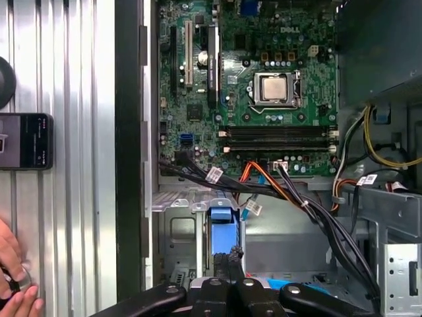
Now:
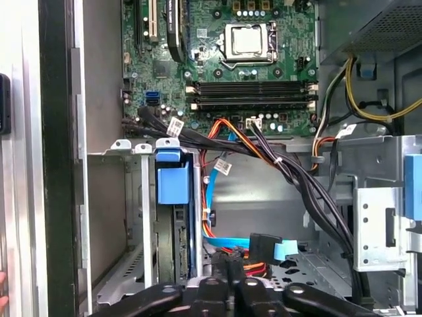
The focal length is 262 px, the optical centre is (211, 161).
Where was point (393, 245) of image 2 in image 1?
[416, 294]
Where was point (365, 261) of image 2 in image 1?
[391, 308]
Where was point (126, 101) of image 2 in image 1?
[163, 142]
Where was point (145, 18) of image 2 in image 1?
[181, 67]
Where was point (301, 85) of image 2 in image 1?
[323, 130]
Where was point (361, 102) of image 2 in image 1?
[376, 144]
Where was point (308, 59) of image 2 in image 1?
[329, 106]
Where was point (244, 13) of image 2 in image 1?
[272, 63]
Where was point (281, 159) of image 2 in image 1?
[307, 202]
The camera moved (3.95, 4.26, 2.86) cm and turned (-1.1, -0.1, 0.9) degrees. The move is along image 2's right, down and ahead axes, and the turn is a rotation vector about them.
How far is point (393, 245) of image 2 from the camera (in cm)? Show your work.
Match in image 1: (416, 294)
Lens distortion: small
Corrected for the turn = (416, 294) rotated by (1.1, 0.1, -0.9) degrees = (417, 285)
Shift in y = 285 - 245 = 40 px
Pixels from centre = 285 - 161 = 124 px
Depth = (focal length * move down - pixels from centre * move ahead) / shift = (262 * 4.26 - 124 * 2.86) / 40 = (1116.12 - 354.64) / 40 = 761.48 / 40 = 19.0 cm
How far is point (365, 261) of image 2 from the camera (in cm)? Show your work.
Match in image 1: (391, 308)
Lens distortion: small
Corrected for the turn = (391, 308) rotated by (1.1, 0.1, -0.9) degrees = (392, 299)
Shift in y = 299 - 261 = 38 px
Pixels from centre = 299 - 161 = 138 px
Depth = (focal length * move down - pixels from centre * move ahead) / shift = (262 * 4.26 - 138 * 2.86) / 38 = (1116.12 - 394.68) / 38 = 721.44 / 38 = 19.0 cm
